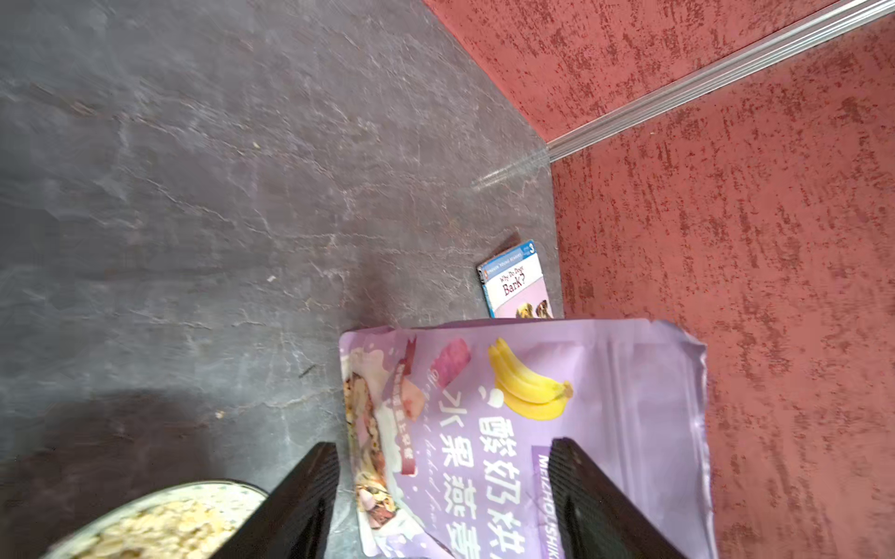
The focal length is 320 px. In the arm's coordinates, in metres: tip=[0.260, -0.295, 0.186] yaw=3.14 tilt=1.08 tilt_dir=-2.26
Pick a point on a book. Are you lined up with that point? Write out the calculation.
Book: pixel (511, 276)
Where the gripper would land if lowered vertically: (238, 413)
Error right in the image ≈ 0.339 m
Error up in the image ≈ 0.156 m
Image right, in the arm's axes = (cos(yaw), sin(yaw)) = (cos(3.14), sin(3.14)) = (-1.000, 0.002)
Image up, in the arm's axes = (-sin(yaw), cos(yaw)) = (-0.002, -1.000)
Move = error right * image right + error up * image up = 0.339 * (-1.000, 0.002) + 0.156 * (-0.002, -1.000) = (-0.339, -0.155) m
New position = tip + move = (0.260, -0.295) + (-0.339, -0.155) = (-0.079, -0.450) m
Length of the move = sqrt((-0.339)^2 + (-0.155)^2) = 0.373 m
Lined up (within 0.02 m)? 0.373 >= 0.02, so no
